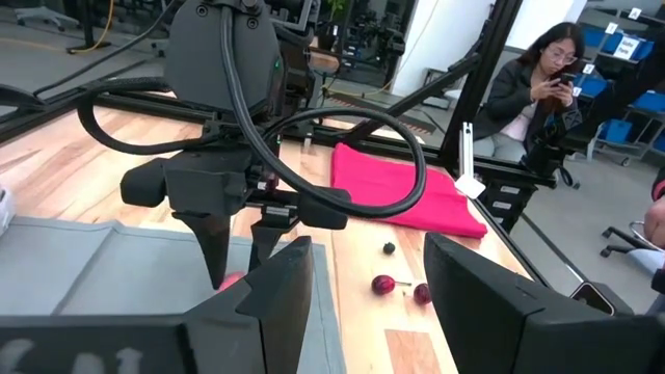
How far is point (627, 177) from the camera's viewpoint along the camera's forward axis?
4.550m

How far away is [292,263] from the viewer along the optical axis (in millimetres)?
82

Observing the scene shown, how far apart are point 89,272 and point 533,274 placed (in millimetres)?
518

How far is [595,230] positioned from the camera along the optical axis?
2.834m

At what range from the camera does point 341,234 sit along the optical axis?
44.2cm

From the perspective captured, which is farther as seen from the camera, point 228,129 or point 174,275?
point 174,275

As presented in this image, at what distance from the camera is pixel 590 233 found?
2.771 meters

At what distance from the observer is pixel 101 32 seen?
3812 mm

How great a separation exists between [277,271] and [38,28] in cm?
562.5

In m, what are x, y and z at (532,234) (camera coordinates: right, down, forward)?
(1.490, 0.331, 2.534)

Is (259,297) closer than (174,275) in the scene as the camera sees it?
Yes

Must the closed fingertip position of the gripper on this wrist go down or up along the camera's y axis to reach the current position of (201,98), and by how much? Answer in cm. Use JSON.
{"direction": "up", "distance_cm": 7.1}

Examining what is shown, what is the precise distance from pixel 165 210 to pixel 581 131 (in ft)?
2.622

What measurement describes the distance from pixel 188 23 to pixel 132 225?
0.267m

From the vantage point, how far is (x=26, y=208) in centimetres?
35.3

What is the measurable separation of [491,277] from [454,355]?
1.06 inches

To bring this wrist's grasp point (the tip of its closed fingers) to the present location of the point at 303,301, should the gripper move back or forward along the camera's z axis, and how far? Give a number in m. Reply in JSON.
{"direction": "back", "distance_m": 0.020}

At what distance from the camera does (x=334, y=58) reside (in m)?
1.886

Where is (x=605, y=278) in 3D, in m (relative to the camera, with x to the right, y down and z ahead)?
(1.774, 0.582, 2.193)

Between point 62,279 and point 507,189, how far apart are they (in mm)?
812

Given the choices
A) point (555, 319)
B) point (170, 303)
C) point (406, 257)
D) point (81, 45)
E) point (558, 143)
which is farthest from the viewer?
point (81, 45)

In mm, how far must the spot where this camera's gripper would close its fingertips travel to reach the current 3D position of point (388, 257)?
325

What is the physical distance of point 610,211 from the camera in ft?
10.815

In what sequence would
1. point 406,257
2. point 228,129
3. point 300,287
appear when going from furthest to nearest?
point 406,257
point 228,129
point 300,287

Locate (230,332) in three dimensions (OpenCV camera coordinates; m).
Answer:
(-0.015, 0.020, 0.046)

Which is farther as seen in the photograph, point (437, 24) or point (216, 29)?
point (437, 24)

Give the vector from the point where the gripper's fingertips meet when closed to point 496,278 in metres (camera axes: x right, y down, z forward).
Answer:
(0.025, 0.000, -0.037)
